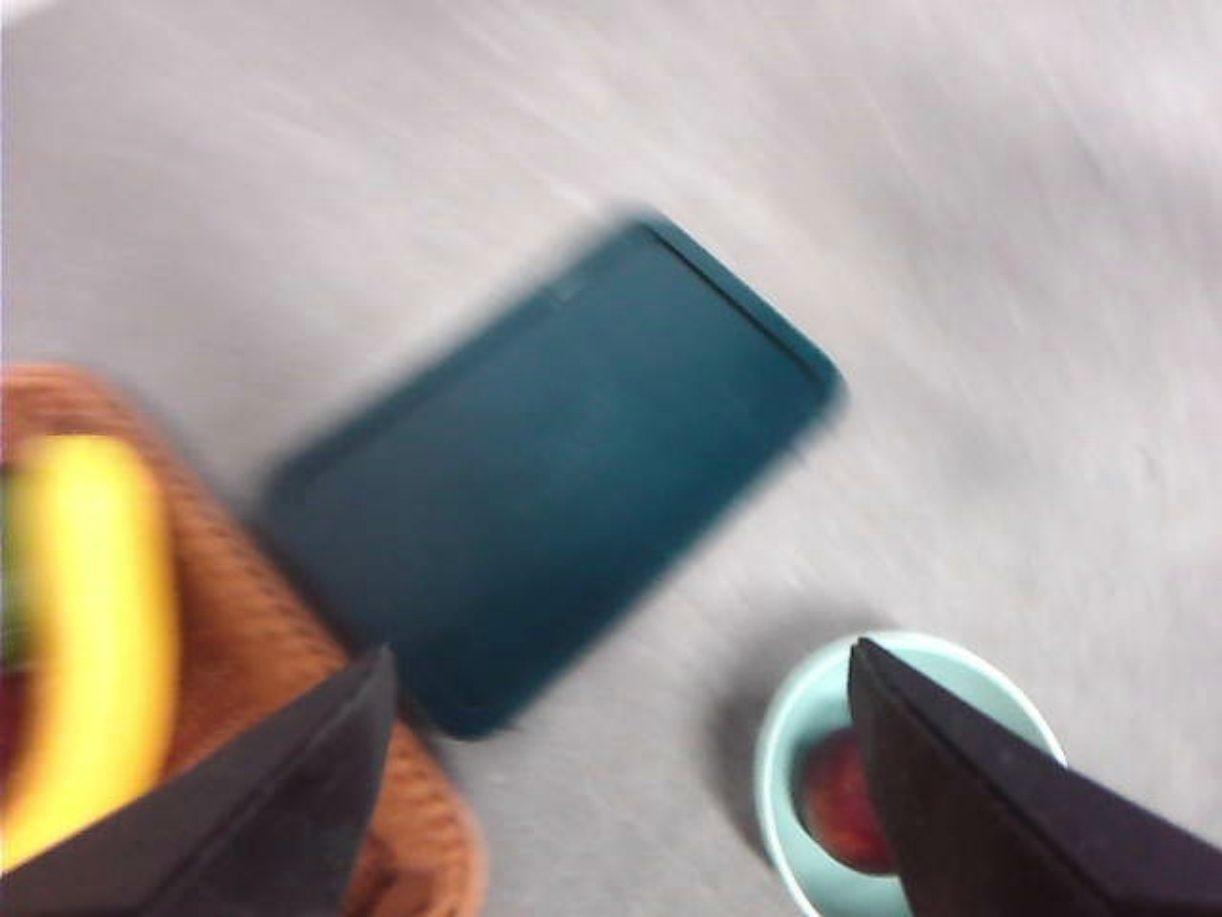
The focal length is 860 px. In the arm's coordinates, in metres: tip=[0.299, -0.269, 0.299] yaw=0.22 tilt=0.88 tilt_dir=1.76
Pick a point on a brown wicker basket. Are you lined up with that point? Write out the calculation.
Brown wicker basket: at (256, 648)
Where the gripper would land if lowered vertically: (607, 863)
Gap right in the picture ≈ -0.139 m
Gap up in the picture ≈ 0.073 m
Picture right, in the arm's axes = (cos(yaw), sin(yaw)) = (cos(0.22), sin(0.22)) = (0.976, 0.218)
Picture up, in the arm's axes = (-sin(yaw), cos(yaw)) = (-0.218, 0.976)
Move = gap right × picture right + gap up × picture up = -0.139 × (0.976, 0.218) + 0.073 × (-0.218, 0.976) = (-0.152, 0.041) m
Target = tip + move = (0.299, -0.269) + (-0.152, 0.041) = (0.147, -0.228) m
Distance to move = √((-0.152)² + 0.041²) = 0.157 m
Lined up (within 0.02 m)? 0.157 ≥ 0.02, so no
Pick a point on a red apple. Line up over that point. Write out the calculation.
Red apple: at (833, 793)
Where the gripper would land if lowered vertically: (607, 863)
Gap right in the picture ≈ 0.086 m
Gap up in the picture ≈ 0.021 m
Picture right, in the arm's axes = (cos(yaw), sin(yaw)) = (cos(0.22), sin(0.22)) = (0.976, 0.218)
Picture up, in the arm's axes = (-sin(yaw), cos(yaw)) = (-0.218, 0.976)
Move = gap right × picture right + gap up × picture up = 0.086 × (0.976, 0.218) + 0.021 × (-0.218, 0.976) = (0.079, 0.039) m
Target = tip + move = (0.299, -0.269) + (0.079, 0.039) = (0.378, -0.230) m
Distance to move = √(0.079² + 0.039²) = 0.088 m
Lined up to begin with (within 0.02 m)? 0.088 ≥ 0.02, so no
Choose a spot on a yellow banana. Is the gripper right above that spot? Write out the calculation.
Yellow banana: at (90, 530)
Where the gripper would land if lowered vertically: (607, 863)
Gap right in the picture ≈ -0.191 m
Gap up in the picture ≈ 0.103 m
Picture right, in the arm's axes = (cos(yaw), sin(yaw)) = (cos(0.22), sin(0.22)) = (0.976, 0.218)
Picture up, in the arm's axes = (-sin(yaw), cos(yaw)) = (-0.218, 0.976)
Move = gap right × picture right + gap up × picture up = -0.191 × (0.976, 0.218) + 0.103 × (-0.218, 0.976) = (-0.209, 0.059) m
Target = tip + move = (0.299, -0.269) + (-0.209, 0.059) = (0.090, -0.210) m
Distance to move = √((-0.209)² + 0.059²) = 0.217 m
Lined up (within 0.02 m)? 0.217 ≥ 0.02, so no
